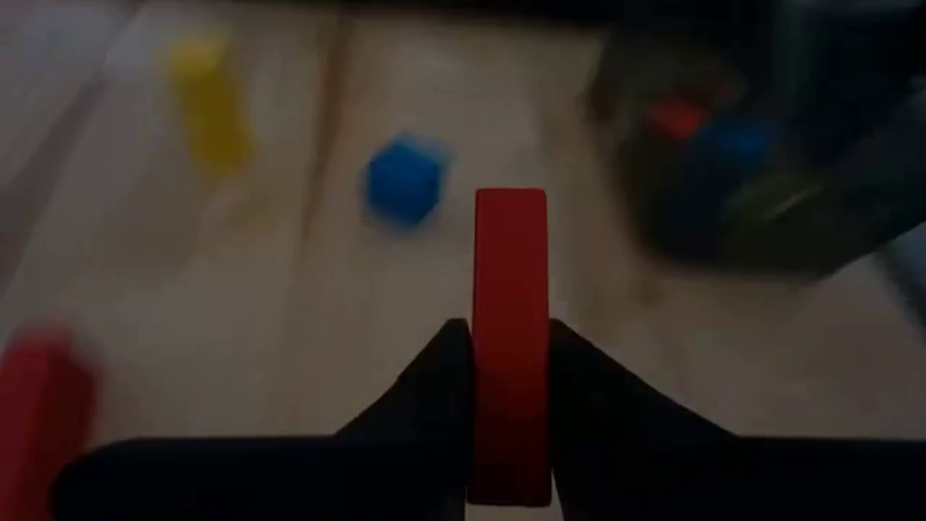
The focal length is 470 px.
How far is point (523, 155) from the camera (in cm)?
28.8
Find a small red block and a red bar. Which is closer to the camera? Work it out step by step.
Small red block: pixel (47, 381), depth ≈ 14.5 cm
Red bar: pixel (510, 288), depth ≈ 9.1 cm
Depths: 9.1 < 14.5
Closer to the camera: red bar
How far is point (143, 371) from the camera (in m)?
0.180
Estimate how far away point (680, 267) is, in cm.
25.0
